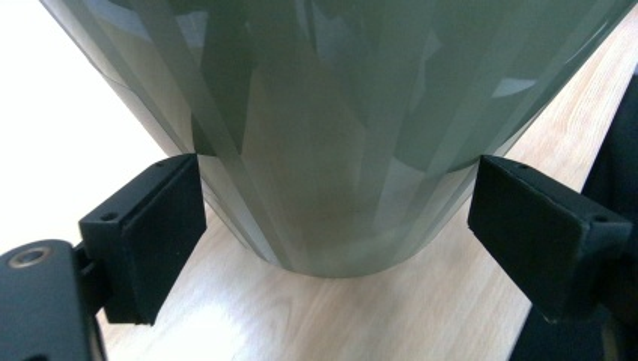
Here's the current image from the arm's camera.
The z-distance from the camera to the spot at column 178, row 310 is 0.173 metres.
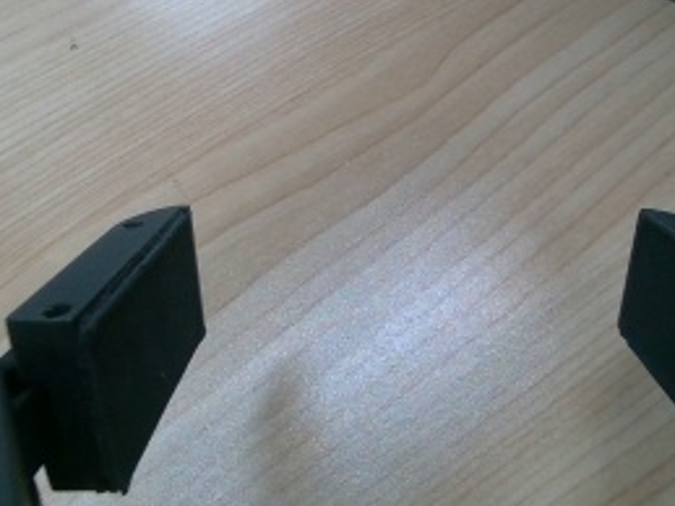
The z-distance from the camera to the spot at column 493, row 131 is 0.152 metres.
